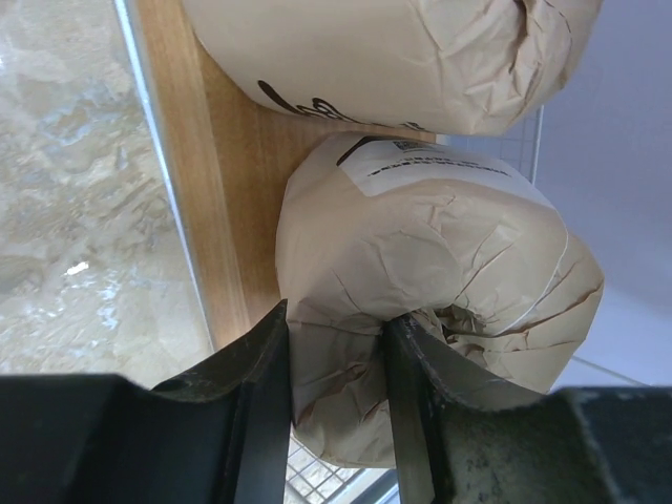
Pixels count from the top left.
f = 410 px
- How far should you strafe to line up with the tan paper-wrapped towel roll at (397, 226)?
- Approximately 0.016 m to the right.
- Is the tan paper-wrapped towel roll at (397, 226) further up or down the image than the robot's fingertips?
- The tan paper-wrapped towel roll at (397, 226) is further up in the image.
